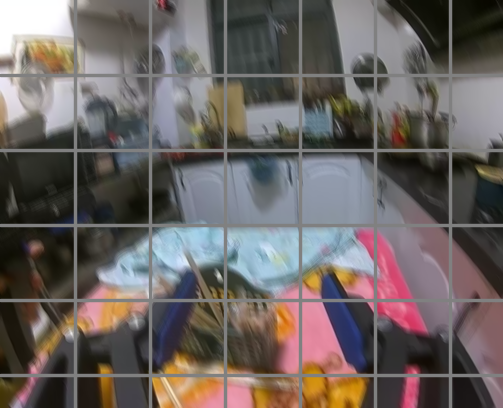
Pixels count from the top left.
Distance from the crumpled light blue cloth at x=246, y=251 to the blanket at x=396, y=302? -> 38.5 cm
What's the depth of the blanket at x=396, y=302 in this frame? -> 38.2 cm
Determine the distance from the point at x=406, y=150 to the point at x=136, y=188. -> 180.1 cm
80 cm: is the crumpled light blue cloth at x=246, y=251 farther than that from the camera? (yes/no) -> no
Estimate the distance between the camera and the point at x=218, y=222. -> 169.0 cm
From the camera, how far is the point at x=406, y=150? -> 87.0 cm
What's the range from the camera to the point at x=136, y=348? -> 6.6 cm
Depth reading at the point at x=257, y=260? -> 58.0 cm
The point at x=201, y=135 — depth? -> 194.6 cm
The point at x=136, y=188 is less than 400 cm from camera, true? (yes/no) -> yes
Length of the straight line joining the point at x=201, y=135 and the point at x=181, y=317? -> 200.0 cm
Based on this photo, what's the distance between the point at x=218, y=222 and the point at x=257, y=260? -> 113.7 cm
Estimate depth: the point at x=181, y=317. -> 9.7 cm
